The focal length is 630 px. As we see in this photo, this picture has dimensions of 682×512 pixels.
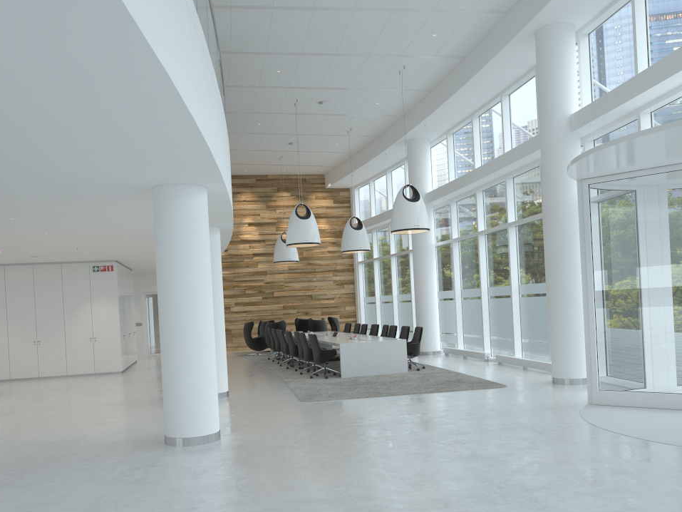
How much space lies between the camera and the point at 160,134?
5458 mm

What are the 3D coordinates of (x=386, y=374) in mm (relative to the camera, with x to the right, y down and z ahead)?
(978, 2542, 13398)

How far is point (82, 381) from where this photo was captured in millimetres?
15458

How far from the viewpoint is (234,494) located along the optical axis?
207 inches

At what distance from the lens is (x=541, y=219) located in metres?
13.2

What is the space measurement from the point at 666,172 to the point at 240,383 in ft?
29.3

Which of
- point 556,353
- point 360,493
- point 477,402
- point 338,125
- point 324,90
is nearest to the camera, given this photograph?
point 360,493

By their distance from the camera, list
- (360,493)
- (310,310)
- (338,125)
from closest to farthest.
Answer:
(360,493) < (338,125) < (310,310)

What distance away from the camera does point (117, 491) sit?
5515mm

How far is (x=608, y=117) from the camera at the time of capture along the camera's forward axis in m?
10.2

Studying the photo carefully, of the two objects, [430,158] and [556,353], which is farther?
[430,158]

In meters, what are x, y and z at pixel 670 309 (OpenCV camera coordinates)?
(4.23, 0.69, 8.14)

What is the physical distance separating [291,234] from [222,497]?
35.1ft

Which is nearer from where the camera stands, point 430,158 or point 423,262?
point 423,262

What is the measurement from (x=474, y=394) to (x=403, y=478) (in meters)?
4.91

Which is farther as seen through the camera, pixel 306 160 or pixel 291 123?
pixel 306 160

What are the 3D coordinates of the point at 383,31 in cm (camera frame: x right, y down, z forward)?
(80, -424, 1240)

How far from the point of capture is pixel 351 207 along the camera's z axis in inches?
994

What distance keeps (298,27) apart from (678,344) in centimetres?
834

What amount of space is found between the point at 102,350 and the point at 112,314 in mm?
1000

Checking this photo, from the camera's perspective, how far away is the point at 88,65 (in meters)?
3.91

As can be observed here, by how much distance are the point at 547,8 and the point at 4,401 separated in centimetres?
1219

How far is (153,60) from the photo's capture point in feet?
12.8
